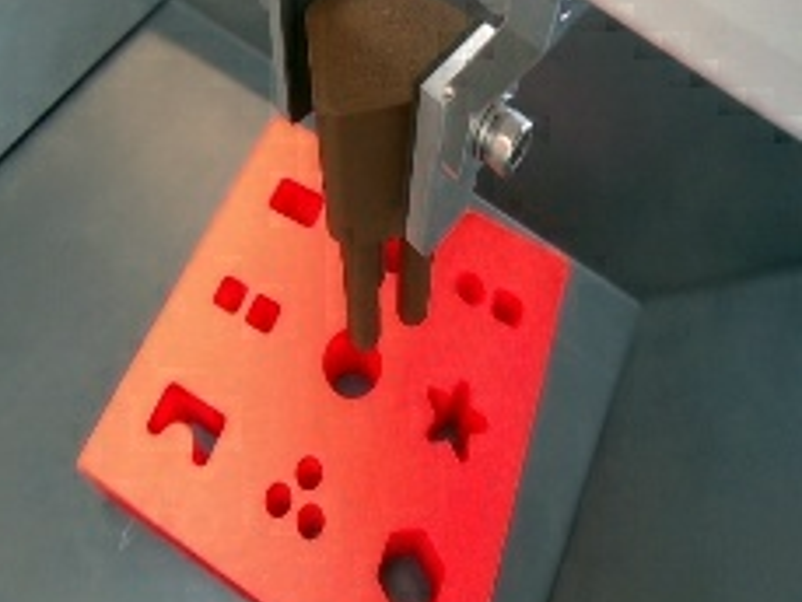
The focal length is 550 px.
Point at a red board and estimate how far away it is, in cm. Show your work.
Location: (229, 435)
Edges: (164, 304), (513, 498)
Span in pixels = √((513 − 164)² + (498 − 304)²) = 399 px
Actual span ≈ 23.1 cm
Distance = focal length × actual span ÷ span in pixels = 550 × 23.1 ÷ 399 = 31.8 cm
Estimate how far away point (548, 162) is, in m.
0.398
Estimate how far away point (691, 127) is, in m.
0.326
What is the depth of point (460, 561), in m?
0.291
